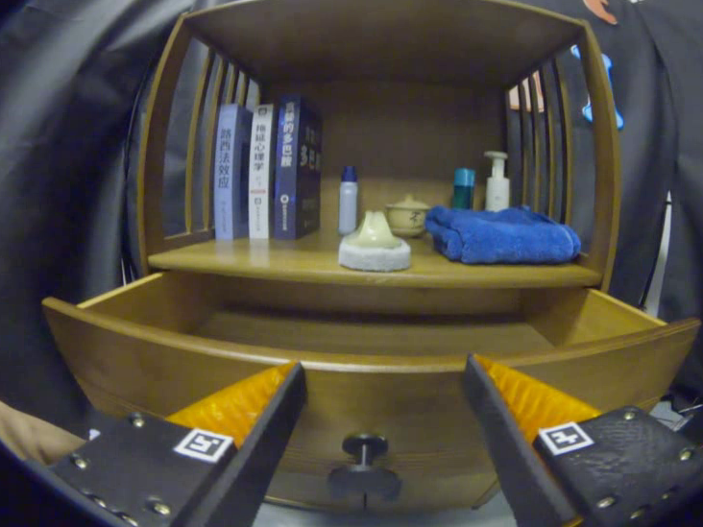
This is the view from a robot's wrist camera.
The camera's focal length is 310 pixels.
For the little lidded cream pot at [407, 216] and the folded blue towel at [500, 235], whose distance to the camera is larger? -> the little lidded cream pot
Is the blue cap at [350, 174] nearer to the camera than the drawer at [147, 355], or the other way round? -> the drawer
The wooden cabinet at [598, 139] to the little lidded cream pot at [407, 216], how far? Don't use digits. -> thirty-three centimetres
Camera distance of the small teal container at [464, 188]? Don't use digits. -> fifty-two centimetres
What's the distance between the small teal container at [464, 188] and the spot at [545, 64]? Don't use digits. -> thirty-one centimetres
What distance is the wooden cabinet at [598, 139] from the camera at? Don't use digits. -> twenty-six centimetres
